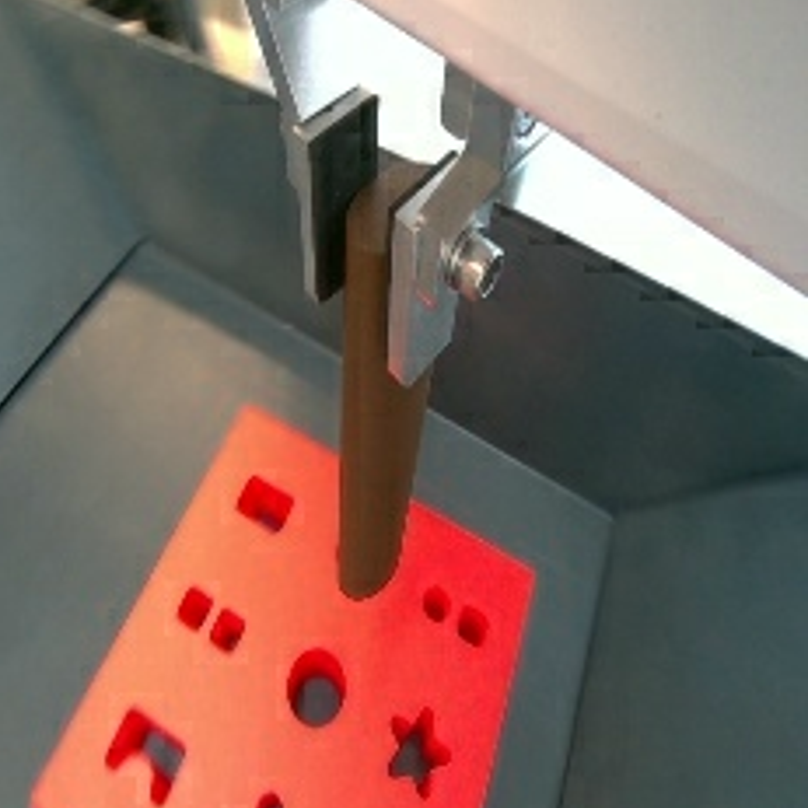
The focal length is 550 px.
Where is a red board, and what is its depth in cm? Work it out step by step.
Location: (204, 732)
Edge pixels: (135, 611), (481, 803)
Apparent size = √((481 - 135)² + (803 - 611)²) = 396 px
True size ≈ 22.6 cm
Distance from the camera = focal length × true size / apparent size = 550 × 22.6 / 396 = 31.4 cm
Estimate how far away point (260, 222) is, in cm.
47.8
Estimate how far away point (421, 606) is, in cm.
35.8
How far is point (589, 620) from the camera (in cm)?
40.9
